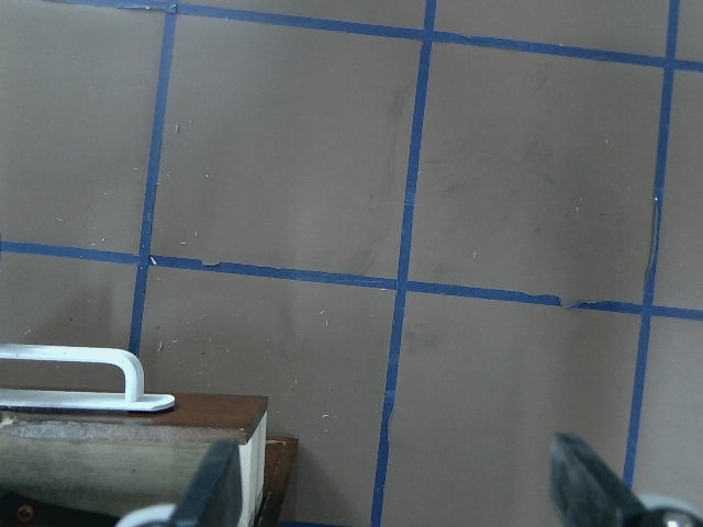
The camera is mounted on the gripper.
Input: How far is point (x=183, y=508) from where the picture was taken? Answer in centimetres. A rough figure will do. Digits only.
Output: 11
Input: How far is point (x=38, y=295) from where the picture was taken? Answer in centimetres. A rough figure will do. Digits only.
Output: 48
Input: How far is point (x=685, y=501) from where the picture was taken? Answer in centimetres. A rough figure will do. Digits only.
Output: 49
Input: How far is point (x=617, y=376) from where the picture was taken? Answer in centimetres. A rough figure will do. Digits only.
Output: 49
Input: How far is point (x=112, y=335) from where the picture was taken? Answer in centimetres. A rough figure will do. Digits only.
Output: 48
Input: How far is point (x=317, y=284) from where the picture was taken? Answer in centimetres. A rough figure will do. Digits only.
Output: 48
